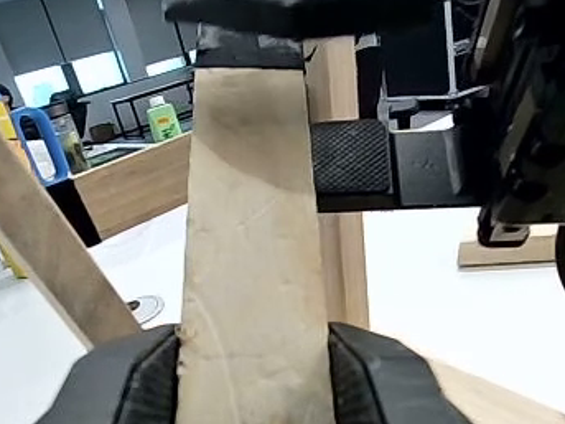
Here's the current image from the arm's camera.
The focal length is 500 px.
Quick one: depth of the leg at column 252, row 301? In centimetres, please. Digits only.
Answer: 9.6
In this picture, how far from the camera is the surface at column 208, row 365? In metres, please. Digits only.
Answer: 0.088
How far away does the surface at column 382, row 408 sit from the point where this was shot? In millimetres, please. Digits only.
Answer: 63
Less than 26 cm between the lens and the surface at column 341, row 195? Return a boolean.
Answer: True
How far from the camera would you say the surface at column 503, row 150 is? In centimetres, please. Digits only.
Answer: 14.5
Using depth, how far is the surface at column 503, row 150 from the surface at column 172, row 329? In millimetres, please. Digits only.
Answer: 103
